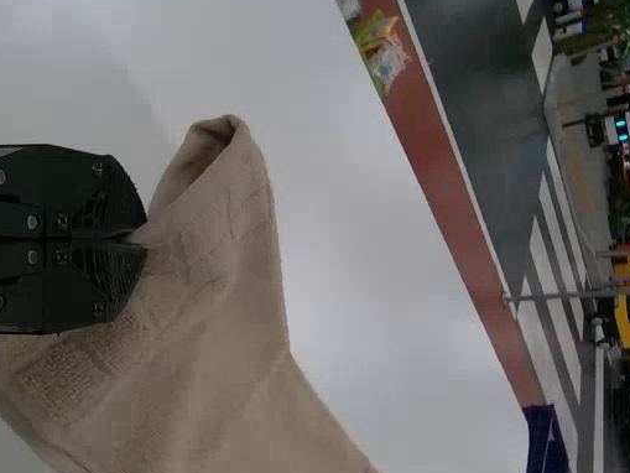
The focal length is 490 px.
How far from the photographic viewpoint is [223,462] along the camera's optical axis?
1.123 feet

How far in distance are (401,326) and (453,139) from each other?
3.015 meters

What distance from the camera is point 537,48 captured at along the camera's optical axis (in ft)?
21.105

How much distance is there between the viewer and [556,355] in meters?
4.908

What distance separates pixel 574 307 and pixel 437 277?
6151 mm

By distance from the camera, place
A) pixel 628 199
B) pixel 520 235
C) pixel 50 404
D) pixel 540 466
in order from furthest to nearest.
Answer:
pixel 628 199
pixel 520 235
pixel 540 466
pixel 50 404

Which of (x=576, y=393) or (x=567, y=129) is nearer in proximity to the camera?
(x=576, y=393)

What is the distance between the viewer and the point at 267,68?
1.502 ft

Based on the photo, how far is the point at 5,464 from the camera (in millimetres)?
243

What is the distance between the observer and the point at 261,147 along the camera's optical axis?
1.435 feet

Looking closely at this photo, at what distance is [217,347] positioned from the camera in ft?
1.116

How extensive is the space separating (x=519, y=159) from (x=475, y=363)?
4.459m

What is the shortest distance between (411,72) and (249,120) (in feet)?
9.067

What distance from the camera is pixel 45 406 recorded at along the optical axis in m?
0.244

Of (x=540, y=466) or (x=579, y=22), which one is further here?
(x=579, y=22)

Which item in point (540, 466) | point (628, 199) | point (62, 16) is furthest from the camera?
point (628, 199)

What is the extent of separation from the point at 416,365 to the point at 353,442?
0.179 m

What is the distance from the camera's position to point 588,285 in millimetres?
7034

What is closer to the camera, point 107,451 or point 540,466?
point 107,451

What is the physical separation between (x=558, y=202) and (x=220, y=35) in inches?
252.61

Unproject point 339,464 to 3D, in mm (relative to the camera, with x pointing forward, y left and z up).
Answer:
(449, -23, -212)

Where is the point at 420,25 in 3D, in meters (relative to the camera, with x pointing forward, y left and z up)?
(3.171, -0.686, 1.378)

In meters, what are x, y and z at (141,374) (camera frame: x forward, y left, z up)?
(0.286, 0.103, -0.082)
